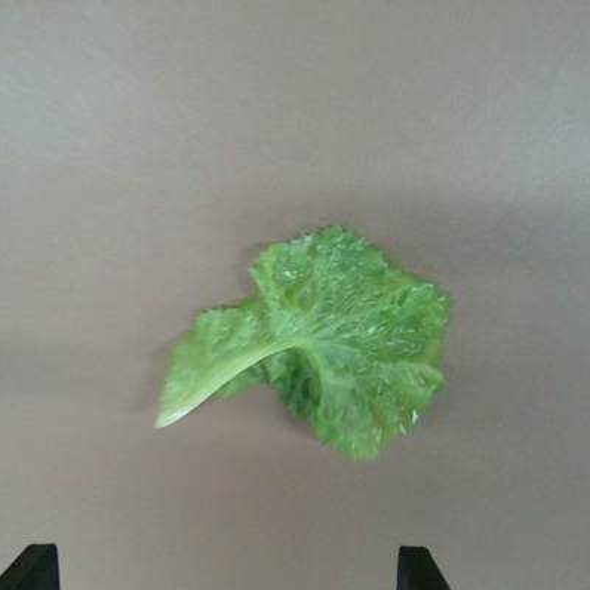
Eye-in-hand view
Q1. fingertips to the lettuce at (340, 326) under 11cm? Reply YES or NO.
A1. NO.

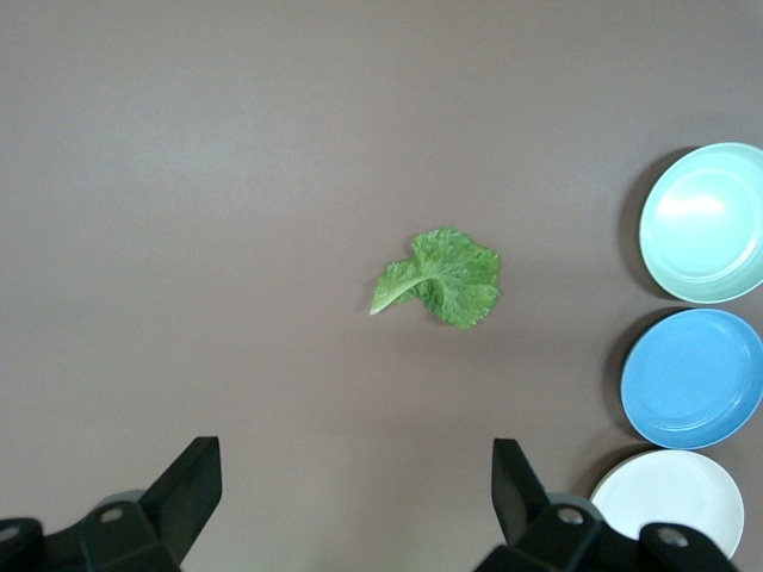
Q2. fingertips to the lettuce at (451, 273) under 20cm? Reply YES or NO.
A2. NO.

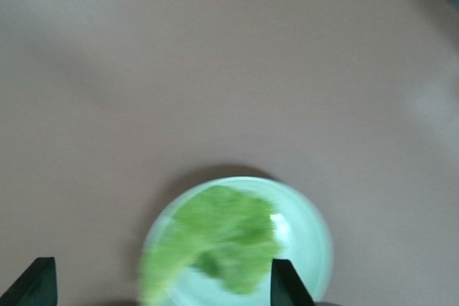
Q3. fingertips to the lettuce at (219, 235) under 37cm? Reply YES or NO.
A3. YES.

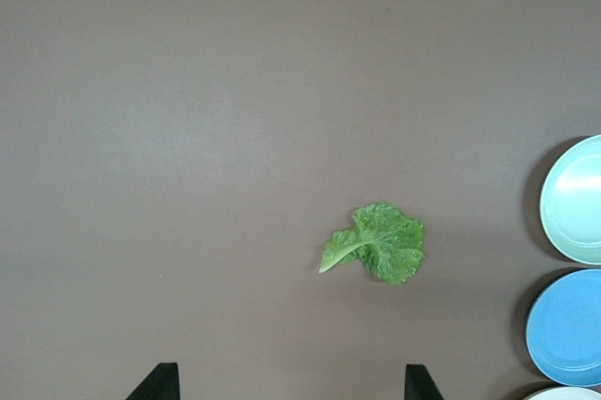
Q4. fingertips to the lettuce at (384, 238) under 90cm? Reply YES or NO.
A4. YES.

